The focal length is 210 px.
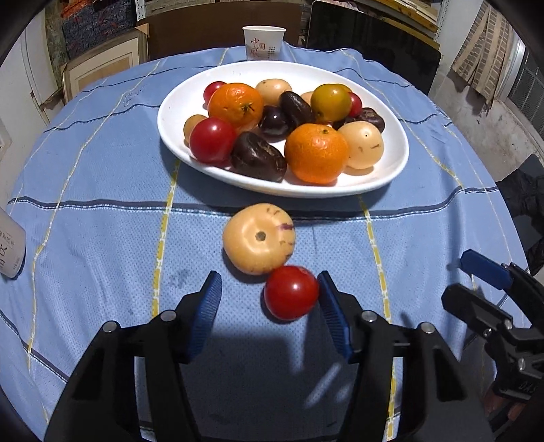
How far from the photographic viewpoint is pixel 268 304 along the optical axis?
4.19 inches

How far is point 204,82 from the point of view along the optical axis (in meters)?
0.210

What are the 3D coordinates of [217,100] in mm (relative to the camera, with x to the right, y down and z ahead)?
(-39, -94, 137)

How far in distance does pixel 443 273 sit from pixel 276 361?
0.532 ft

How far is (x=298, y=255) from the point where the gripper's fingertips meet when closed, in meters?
0.025

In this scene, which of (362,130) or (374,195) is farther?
(374,195)

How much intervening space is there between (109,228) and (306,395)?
0.613ft

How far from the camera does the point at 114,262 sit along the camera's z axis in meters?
0.123

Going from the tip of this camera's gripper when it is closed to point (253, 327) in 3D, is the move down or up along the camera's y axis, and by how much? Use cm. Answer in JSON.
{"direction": "down", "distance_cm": 2.7}

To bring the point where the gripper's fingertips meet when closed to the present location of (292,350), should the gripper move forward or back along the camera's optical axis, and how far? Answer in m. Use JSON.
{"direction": "back", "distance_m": 0.022}

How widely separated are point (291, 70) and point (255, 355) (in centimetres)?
33.5

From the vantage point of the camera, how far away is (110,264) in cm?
12.3

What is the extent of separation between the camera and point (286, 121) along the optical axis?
16.6 cm

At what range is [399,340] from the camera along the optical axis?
0.060 m

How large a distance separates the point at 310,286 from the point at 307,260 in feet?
0.121

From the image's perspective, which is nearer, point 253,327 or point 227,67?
point 253,327

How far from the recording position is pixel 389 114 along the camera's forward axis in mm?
195

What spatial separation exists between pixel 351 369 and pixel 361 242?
0.305 ft

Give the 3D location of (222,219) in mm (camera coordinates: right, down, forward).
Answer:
(-33, -3, 147)

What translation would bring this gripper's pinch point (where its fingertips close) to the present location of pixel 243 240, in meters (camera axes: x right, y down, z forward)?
(-0.013, -0.026, -0.021)

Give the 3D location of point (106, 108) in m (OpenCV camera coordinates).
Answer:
(-0.270, -0.191, 0.228)

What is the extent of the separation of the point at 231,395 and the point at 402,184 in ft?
0.770

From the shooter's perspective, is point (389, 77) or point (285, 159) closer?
point (285, 159)

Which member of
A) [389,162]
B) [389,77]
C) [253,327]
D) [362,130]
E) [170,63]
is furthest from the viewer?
[389,77]

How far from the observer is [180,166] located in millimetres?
166

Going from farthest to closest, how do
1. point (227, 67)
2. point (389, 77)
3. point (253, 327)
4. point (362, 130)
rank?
point (389, 77)
point (227, 67)
point (362, 130)
point (253, 327)

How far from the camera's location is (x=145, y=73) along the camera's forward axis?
0.300 metres
